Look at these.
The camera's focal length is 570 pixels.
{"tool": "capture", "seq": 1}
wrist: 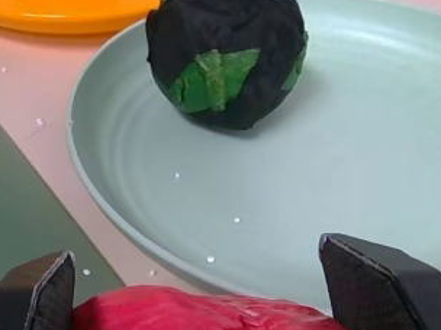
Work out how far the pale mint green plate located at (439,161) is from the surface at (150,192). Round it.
About 11 centimetres.
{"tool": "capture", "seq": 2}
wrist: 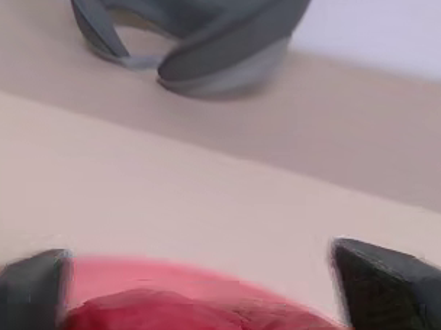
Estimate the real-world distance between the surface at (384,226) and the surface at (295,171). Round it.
About 6 centimetres.
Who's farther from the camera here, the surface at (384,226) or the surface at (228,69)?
The surface at (228,69).
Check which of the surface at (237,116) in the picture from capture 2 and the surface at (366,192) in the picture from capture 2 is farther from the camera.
The surface at (237,116) in the picture from capture 2.
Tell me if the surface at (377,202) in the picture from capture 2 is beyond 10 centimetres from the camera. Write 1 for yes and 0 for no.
1
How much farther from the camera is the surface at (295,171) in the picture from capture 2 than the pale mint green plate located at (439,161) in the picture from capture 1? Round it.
9 centimetres.
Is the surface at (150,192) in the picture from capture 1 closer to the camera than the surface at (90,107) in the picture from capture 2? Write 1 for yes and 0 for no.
1
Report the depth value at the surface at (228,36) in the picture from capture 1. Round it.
About 22 centimetres.
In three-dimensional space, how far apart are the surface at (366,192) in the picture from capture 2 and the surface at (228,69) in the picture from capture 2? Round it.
About 14 centimetres.
